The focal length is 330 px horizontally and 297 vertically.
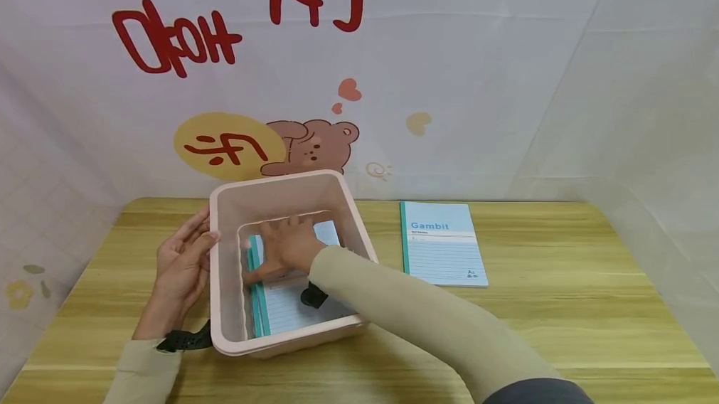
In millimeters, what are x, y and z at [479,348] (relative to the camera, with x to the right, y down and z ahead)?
(104, 140, 287)

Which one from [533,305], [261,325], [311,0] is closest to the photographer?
[311,0]

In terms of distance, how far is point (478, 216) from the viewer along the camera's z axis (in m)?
0.69

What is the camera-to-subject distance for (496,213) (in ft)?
2.31

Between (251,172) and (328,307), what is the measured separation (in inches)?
12.26

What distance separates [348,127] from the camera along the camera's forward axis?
1.903 ft

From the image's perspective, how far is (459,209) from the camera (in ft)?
2.31

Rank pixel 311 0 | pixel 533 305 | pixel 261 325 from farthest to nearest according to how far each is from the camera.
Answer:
pixel 533 305 → pixel 261 325 → pixel 311 0

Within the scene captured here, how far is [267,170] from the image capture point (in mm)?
634

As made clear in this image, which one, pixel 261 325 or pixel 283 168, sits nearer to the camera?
pixel 261 325

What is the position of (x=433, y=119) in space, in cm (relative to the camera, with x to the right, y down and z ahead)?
(12.5, -15.5, 56.4)

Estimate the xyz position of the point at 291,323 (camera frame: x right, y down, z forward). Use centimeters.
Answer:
(-10.3, 20.1, 49.5)

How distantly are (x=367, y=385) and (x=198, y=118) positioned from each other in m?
0.51

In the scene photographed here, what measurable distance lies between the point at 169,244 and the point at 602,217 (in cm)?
83.2

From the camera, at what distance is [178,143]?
55.0 cm

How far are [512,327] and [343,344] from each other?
0.27 m

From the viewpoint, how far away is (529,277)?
61.0cm

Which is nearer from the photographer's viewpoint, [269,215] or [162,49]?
[162,49]

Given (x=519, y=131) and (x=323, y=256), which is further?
(x=519, y=131)

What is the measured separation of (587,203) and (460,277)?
0.39m

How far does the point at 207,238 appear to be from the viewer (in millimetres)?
442

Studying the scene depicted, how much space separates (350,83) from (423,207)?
32.9 centimetres

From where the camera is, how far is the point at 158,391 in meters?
0.37
